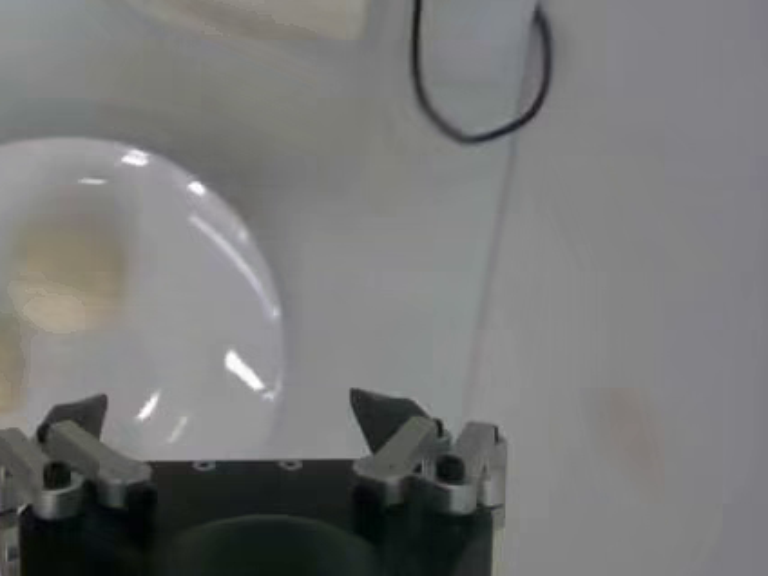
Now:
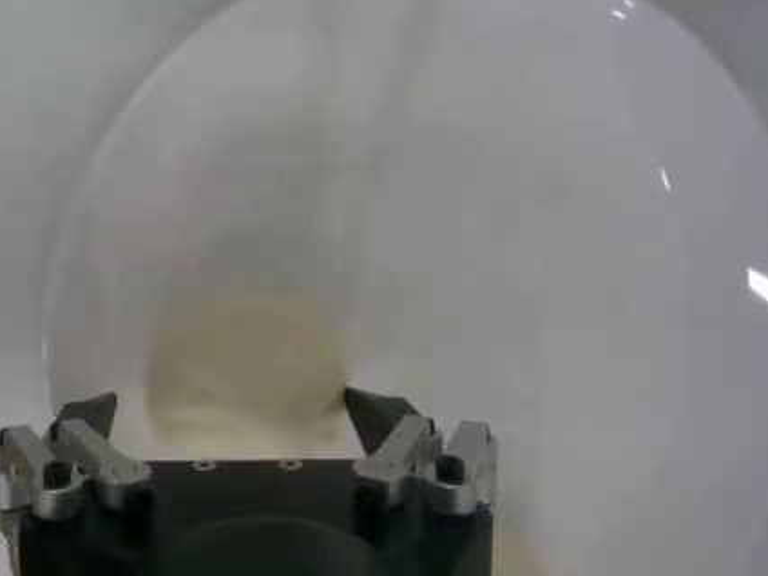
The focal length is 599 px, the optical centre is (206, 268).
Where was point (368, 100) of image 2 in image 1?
[45, 217]
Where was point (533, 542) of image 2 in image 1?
hidden
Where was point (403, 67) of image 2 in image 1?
[67, 202]
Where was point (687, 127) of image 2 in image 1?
[226, 252]
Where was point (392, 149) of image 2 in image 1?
[58, 246]
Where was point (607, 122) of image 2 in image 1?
[185, 244]
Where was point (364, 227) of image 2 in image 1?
[38, 289]
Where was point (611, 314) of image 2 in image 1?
[181, 350]
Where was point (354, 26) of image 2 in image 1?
[37, 177]
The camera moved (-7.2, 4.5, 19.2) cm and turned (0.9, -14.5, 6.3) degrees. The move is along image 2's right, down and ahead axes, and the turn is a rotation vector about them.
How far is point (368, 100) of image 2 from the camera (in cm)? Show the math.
In image 1: (45, 217)
Lens distortion: small
With the camera's turn undone = (45, 217) rotated by (-0.9, 14.5, -6.3) degrees = (196, 237)
Parallax in x = 196 - 368 = -172 px
Pixels from centre = 196 - 206 = -10 px
Depth = (focal length · move right - pixels from centre · move ahead) / parallax = (599 · (-7.2) - (-10) · 19.2) / (-172) = (-4312.8 - (-192)) / (-172) = -4120.8 / (-172) = 24.0 cm
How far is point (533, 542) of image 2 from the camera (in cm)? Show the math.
In image 1: hidden, so can't triangulate
Estimated depth ≈ 26.3 cm
